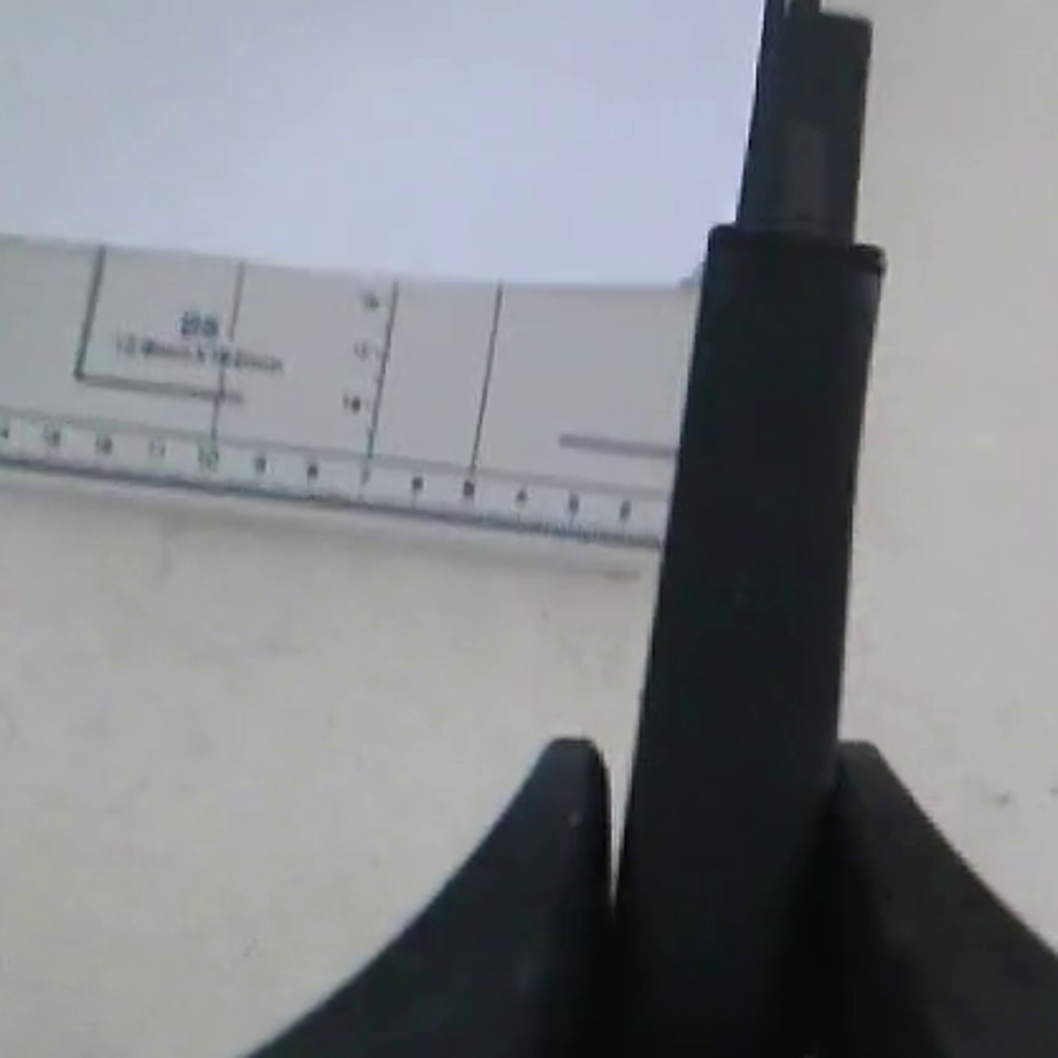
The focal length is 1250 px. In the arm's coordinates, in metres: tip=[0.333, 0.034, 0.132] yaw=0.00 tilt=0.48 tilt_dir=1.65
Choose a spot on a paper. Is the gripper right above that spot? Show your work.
Paper: at (488, 107)
Going straight down, the gripper lands at: (722, 727)
Offset right in the image ≈ -0.047 m
Offset up in the image ≈ 0.120 m
Image right, in the arm's axes = (cos(yaw), sin(yaw)) = (cos(0.00), sin(0.00)) = (1.000, 0.000)
Image up, in the arm's axes = (-sin(yaw), cos(yaw)) = (0.000, 1.000)
Move = offset right × image right + offset up × image up = -0.047 × (1.000, 0.000) + 0.120 × (0.000, 1.000) = (-0.047, 0.120) m
New position = tip + move = (0.333, 0.034) + (-0.047, 0.120) = (0.286, 0.154) m
Distance to move = √((-0.047)² + 0.120²) = 0.129 m
Lined up (within 0.02 m)? 0.129 ≥ 0.02, so no
